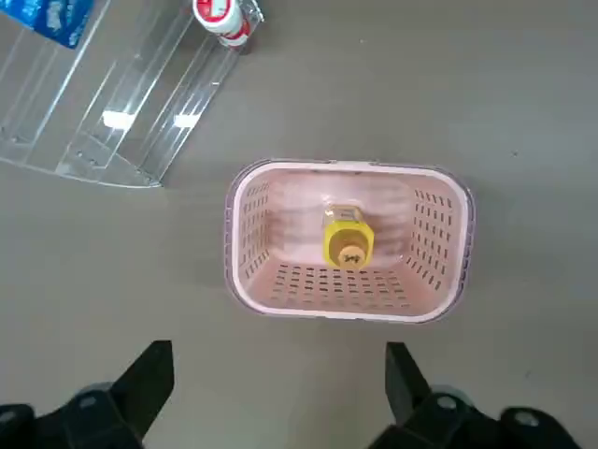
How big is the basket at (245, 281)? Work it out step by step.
Actual span: about 30.0 cm
Opposite edges: (224, 233), (471, 247)
Span in pixels = sqrt((471 - 224)^2 + (247 - 233)^2) = 247 px
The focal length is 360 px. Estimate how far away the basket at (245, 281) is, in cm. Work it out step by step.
Distance from the camera = focal length * actual span / span in pixels = 360 * 30.0 / 247 = 43.7 cm
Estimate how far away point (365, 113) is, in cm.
58.0
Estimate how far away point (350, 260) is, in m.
0.398
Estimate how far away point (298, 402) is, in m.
0.686
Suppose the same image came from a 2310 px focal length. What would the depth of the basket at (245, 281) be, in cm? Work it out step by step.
Distance from the camera = focal length * actual span / span in pixels = 2310 * 30.0 / 247 = 280.6 cm
